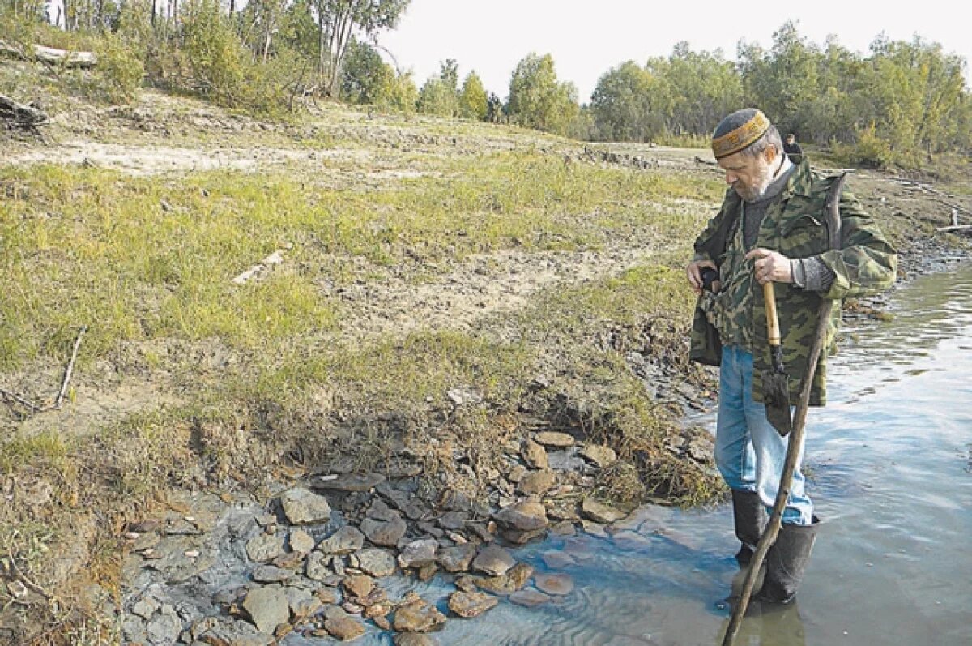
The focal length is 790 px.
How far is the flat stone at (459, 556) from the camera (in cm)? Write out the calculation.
Edge pixels: (437, 556), (474, 556)
Physical size ≈ 20.5 cm
Size in pixels = 474 − 437 = 37 px
Distance from the camera = focal length × physical size ÷ size in pixels = 790 × 20.5 ÷ 37 = 437.7 cm
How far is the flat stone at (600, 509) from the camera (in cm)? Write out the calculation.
Edge pixels: (580, 502), (622, 519)
Physical size ≈ 27.8 cm
Size in pixels = √((622 − 580)² + (519 − 502)²) = 45 px
Distance from the camera = focal length × physical size ÷ size in pixels = 790 × 27.8 ÷ 45 = 488.0 cm
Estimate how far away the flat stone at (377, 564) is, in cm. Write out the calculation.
Edge pixels: (356, 562), (396, 562)
Physical size ≈ 21.7 cm
Size in pixels = 396 − 356 = 40 px
Distance from the camera = focal length × physical size ÷ size in pixels = 790 × 21.7 ÷ 40 = 428.6 cm
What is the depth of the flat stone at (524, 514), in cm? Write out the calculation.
Edge pixels: (494, 520), (545, 509)
Physical size ≈ 31.2 cm
Size in pixels = √((545 − 494)² + (520 − 509)²) = 52 px
Distance from the camera = focal length × physical size ÷ size in pixels = 790 × 31.2 ÷ 52 = 474.0 cm
